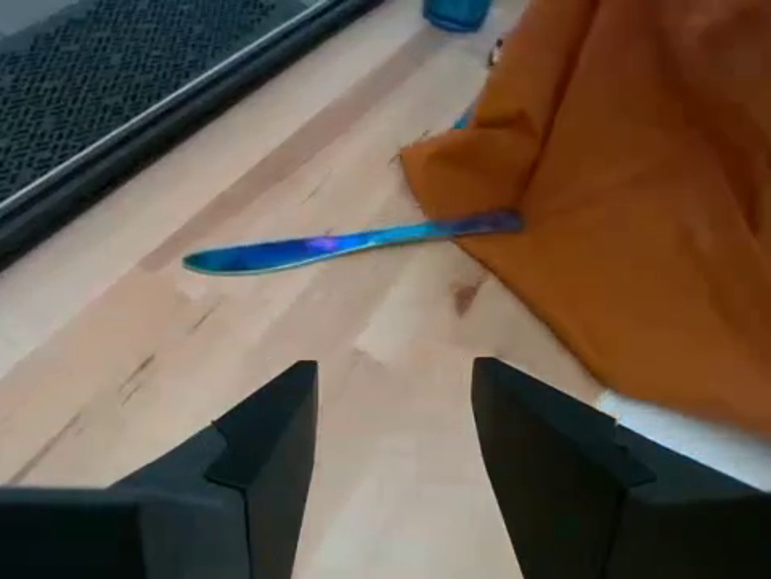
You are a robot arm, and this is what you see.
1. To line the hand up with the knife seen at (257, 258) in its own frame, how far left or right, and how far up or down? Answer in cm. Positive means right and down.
(-6.9, +3.3)
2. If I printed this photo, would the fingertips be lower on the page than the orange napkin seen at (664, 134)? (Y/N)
Y
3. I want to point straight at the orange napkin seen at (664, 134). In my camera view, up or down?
up
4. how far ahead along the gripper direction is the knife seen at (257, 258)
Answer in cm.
21.2
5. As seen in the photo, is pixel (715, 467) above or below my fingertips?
below
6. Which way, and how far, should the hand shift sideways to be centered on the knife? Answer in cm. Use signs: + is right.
-6.9
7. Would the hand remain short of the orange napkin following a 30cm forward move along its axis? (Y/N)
N
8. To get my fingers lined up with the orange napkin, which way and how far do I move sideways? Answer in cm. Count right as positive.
+16.4
